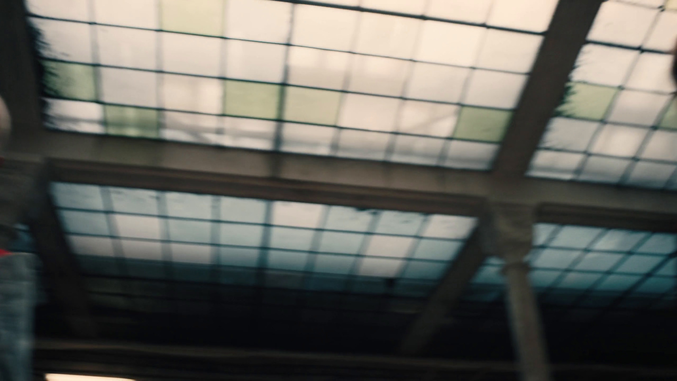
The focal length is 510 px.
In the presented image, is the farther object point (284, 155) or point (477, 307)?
point (477, 307)

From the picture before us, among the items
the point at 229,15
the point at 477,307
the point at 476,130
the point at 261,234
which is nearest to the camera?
the point at 229,15

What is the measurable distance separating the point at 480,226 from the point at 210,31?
9.25 m

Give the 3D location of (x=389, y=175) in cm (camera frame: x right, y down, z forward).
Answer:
(143, -43, 1455)

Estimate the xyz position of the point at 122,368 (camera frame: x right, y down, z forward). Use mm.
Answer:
(-10078, 8298, 24000)

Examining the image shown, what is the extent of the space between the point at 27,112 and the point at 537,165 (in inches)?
540

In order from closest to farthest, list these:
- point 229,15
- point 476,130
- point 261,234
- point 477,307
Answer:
1. point 229,15
2. point 476,130
3. point 261,234
4. point 477,307

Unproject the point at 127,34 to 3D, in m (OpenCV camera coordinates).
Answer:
(-4.84, -3.57, 11.75)

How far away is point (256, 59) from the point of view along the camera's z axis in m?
12.3

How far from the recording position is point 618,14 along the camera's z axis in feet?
38.5

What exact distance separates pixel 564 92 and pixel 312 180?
22.8ft

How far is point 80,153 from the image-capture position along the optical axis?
13.4 metres

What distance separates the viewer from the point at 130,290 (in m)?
20.0

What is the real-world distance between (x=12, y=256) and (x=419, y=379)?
2451 centimetres

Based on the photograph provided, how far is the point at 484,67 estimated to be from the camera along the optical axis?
12.6 meters

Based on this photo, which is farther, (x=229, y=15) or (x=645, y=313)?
(x=645, y=313)

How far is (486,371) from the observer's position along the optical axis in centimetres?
2489

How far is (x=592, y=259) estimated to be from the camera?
60.8 feet

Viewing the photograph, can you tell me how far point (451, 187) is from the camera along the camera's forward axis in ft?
48.0

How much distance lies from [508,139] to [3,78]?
506 inches

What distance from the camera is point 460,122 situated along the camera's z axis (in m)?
13.7

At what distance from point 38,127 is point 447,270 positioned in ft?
44.8

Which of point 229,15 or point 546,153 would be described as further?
point 546,153
